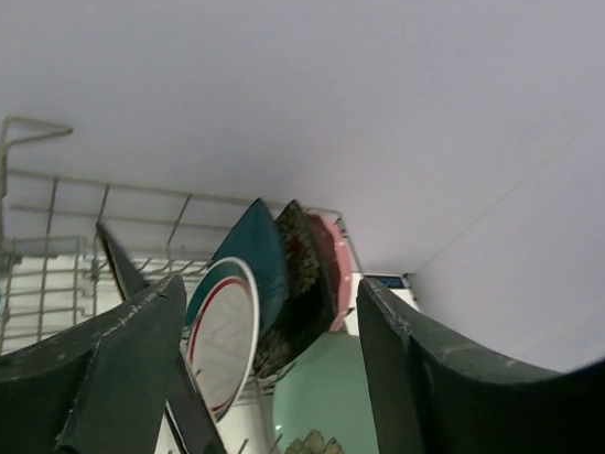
The camera's distance to the spot at <173, 262> is greater than its distance to the spot at <31, 332> by 6.3 inches.
Behind the spot at <242, 342>, at a greater camera distance, sits the spot at <192, 317>, by 4.8 inches.
The 3D distance between the spot at <192, 317> and the spot at <242, 342> comes to 5.9 inches.
The spot at <551, 92> sits 25.0 inches from the camera.
Seen from the camera, the spot at <364, 121> lies at a depth of 23.1 inches.
The spot at <206, 184> appears at a camera distance of 23.8 inches.
The real-world distance between the spot at <31, 332> and the spot at <206, 184> is approximately 11.6 inches.
